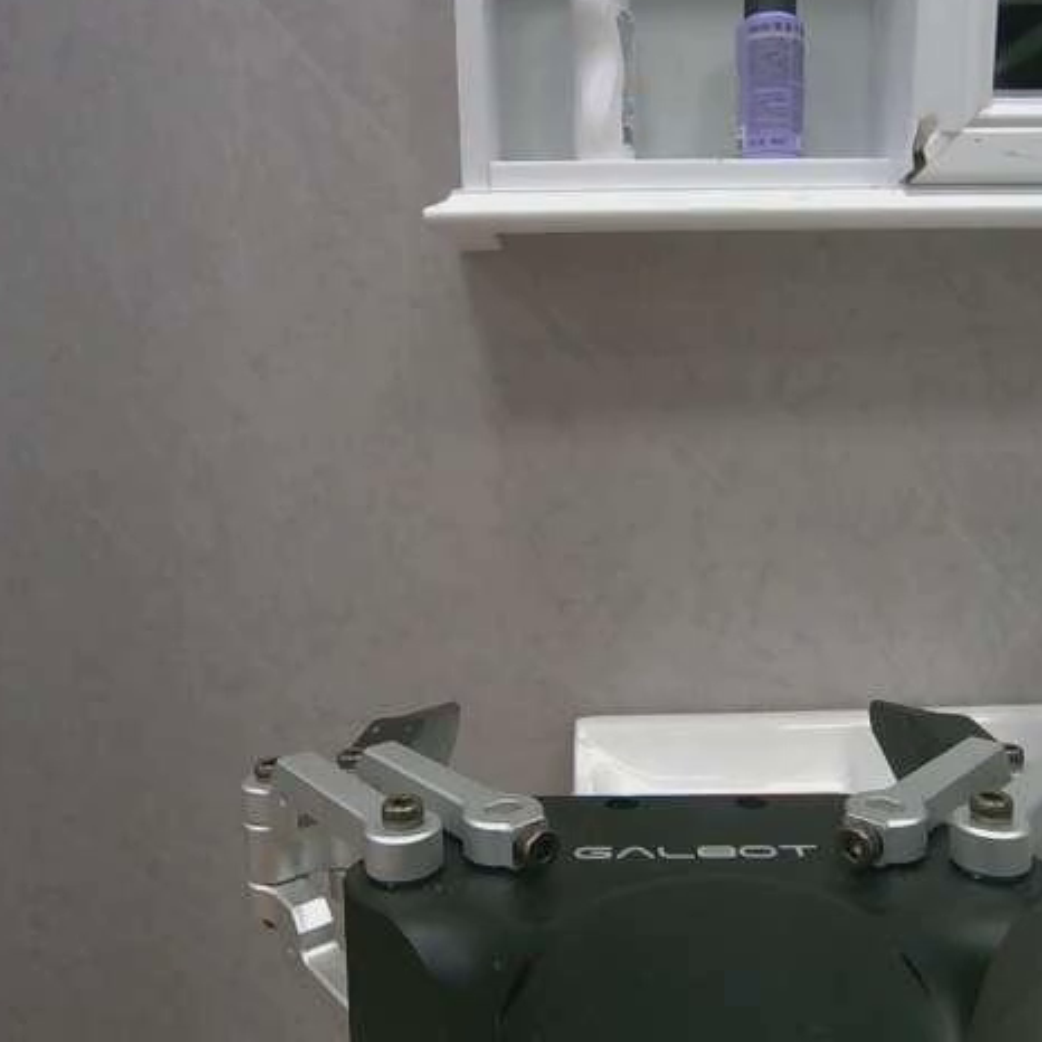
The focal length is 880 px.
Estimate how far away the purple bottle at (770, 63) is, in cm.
56.4
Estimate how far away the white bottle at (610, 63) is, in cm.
56.6
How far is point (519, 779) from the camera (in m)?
0.73
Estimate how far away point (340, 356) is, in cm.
66.9
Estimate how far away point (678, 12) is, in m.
0.62
